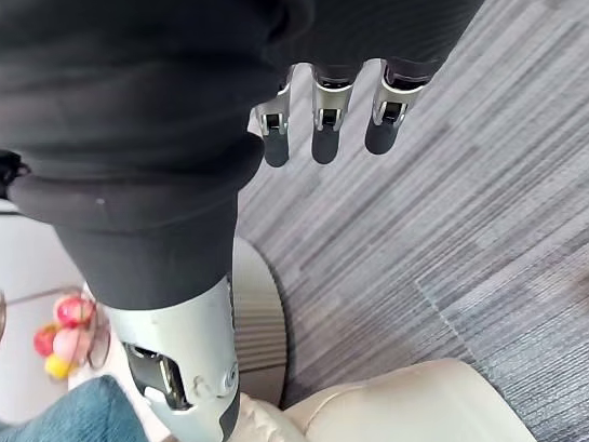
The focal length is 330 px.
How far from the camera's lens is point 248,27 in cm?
5.1

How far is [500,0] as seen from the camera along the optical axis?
68.2 centimetres

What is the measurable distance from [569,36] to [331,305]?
0.675 meters

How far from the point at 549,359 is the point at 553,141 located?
13.82 inches

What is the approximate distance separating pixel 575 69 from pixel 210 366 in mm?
755

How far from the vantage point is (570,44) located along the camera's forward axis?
1.924 ft

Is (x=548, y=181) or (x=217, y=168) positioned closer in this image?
(x=217, y=168)

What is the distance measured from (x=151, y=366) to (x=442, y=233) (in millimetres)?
652

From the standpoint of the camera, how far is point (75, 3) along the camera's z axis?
0.123 ft

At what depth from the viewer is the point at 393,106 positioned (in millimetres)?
147

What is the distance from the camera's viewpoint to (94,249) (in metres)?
0.060

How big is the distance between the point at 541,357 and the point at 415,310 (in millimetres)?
197

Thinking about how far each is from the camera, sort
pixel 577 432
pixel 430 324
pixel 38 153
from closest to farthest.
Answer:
pixel 38 153 < pixel 577 432 < pixel 430 324

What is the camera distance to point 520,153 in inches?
23.35

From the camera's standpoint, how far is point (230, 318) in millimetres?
88

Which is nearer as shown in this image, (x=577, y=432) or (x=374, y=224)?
(x=577, y=432)

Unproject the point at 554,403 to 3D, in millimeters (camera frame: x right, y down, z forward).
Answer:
(387, 273, 499)

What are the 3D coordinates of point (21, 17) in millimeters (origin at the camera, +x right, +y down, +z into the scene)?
(-33, -25, 37)

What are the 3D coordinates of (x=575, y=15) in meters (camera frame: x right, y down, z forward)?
(0.493, -0.361, 0.592)

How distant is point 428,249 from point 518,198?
17.0 centimetres

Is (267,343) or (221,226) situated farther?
(267,343)

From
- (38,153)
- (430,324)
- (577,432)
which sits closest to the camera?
(38,153)

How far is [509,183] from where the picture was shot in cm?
59.2
